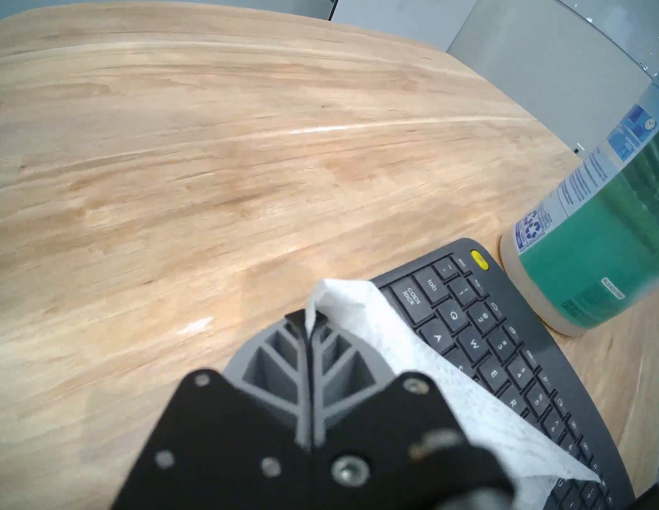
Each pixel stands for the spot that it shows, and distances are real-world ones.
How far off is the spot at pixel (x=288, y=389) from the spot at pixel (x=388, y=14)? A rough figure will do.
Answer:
Estimated: 2197 millimeters.
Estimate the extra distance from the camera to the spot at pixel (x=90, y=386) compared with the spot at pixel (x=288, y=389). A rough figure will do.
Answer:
Around 23 millimeters, I think.
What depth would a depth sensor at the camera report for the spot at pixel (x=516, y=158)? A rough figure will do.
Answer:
It's about 411 millimeters away.
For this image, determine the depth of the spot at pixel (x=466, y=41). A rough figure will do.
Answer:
2179 millimeters, roughly.
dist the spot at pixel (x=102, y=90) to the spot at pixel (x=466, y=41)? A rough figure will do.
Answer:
About 2847 millimeters.
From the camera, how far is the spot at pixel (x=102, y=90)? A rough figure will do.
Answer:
Estimated at 187 millimeters.
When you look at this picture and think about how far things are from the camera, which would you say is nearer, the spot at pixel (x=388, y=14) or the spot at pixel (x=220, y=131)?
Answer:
The spot at pixel (x=220, y=131) is closer to the camera.
